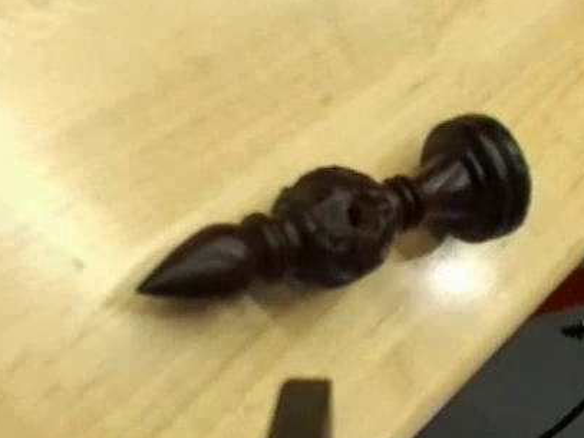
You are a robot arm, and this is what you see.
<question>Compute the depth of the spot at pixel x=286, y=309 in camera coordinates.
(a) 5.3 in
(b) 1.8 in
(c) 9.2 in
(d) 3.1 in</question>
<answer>(c) 9.2 in</answer>
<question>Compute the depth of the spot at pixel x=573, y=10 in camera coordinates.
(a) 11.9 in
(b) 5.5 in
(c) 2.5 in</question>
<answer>(a) 11.9 in</answer>
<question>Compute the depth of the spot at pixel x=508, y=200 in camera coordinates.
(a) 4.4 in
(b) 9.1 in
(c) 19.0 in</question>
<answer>(b) 9.1 in</answer>
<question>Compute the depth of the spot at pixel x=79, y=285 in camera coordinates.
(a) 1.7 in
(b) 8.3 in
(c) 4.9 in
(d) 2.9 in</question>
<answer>(b) 8.3 in</answer>
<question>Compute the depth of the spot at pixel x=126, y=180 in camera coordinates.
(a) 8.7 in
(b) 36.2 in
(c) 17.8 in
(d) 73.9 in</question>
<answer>(a) 8.7 in</answer>
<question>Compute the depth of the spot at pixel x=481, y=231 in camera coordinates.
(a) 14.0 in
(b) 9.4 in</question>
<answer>(b) 9.4 in</answer>
